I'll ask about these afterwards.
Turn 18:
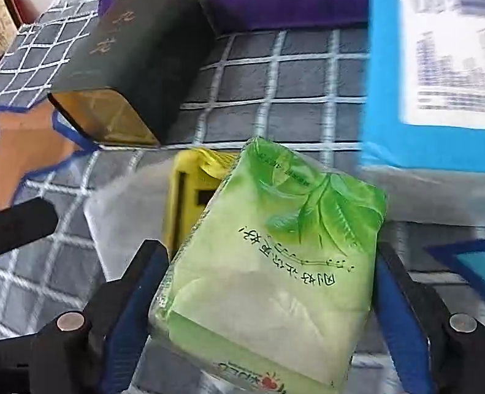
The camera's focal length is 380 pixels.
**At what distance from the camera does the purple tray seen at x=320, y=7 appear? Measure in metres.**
About 0.246 metres

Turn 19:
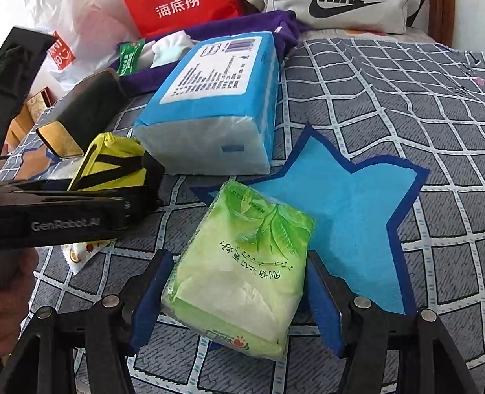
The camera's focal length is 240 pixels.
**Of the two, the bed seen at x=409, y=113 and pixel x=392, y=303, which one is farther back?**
The bed seen at x=409, y=113

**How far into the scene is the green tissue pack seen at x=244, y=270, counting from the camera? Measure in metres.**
About 0.096 metres

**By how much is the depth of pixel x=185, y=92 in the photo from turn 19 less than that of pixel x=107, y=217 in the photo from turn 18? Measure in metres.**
0.081 metres

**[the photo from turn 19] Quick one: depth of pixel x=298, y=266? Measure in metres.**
About 0.105 metres

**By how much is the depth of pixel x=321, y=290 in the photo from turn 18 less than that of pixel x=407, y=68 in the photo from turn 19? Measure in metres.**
0.133 metres

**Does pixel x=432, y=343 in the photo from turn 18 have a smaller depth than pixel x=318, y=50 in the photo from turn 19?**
Yes

